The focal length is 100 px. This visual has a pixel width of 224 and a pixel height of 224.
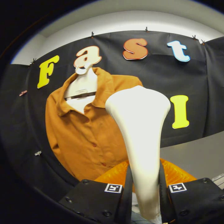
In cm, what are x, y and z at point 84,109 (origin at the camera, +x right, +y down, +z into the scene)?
(-8.8, -0.9, 31.8)

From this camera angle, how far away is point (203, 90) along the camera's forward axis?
0.619m

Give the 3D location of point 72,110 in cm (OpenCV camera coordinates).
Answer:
(-13.6, -0.5, 32.5)

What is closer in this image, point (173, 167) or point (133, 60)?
point (173, 167)

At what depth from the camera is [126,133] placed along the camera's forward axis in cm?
11.0

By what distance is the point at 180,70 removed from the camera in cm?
63.9

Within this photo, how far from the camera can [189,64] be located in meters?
0.610

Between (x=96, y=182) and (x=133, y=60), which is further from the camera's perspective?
(x=133, y=60)

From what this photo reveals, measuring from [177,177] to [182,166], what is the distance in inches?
11.54

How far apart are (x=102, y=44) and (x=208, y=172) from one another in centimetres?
111.1

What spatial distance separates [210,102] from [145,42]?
2.819 feet

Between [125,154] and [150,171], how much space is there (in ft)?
0.745

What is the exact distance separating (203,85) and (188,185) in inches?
39.60

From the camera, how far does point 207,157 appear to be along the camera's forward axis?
223 millimetres

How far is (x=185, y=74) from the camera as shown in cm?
63.7

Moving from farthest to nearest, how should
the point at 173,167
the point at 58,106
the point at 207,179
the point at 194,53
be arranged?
1. the point at 194,53
2. the point at 58,106
3. the point at 173,167
4. the point at 207,179

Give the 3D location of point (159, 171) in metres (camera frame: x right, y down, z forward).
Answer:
(0.048, 0.079, 0.088)

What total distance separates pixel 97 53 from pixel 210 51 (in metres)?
1.093

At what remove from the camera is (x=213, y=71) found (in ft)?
1.691

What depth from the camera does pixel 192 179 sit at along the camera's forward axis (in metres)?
0.052

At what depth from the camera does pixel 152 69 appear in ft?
2.225

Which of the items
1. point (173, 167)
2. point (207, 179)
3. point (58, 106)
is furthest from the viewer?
point (58, 106)

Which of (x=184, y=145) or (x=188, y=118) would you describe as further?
(x=188, y=118)
